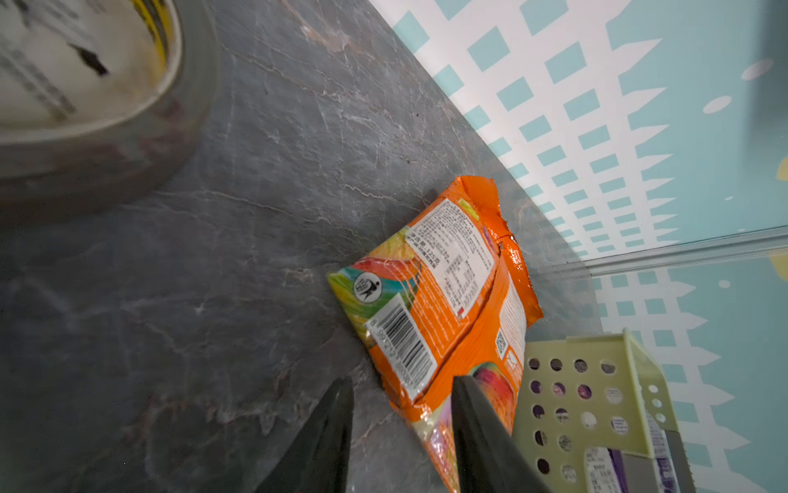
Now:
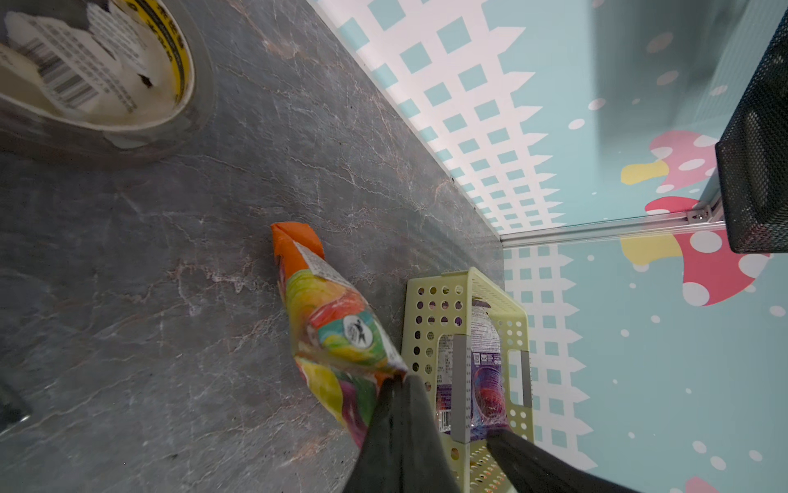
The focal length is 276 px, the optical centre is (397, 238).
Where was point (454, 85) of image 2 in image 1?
[538, 78]
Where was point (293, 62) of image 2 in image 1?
[343, 56]
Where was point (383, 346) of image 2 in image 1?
moved
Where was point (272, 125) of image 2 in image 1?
[318, 139]
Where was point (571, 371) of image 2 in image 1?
[727, 447]
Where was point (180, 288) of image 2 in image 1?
[150, 458]
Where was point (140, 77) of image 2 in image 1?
[78, 50]
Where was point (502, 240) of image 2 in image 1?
[589, 268]
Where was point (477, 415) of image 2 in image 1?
out of view
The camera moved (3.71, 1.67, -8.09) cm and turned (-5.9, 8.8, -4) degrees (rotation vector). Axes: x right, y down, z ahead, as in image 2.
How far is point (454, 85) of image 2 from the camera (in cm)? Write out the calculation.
Same point in image 1: (538, 78)
Lens distortion: small, but non-square pixels can throw off triangulation
Depth ≈ 36.7 cm
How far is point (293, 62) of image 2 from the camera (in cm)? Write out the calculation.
Same point in image 1: (343, 56)
Lens distortion: small, but non-square pixels can throw off triangulation
Depth ≈ 22.5 cm
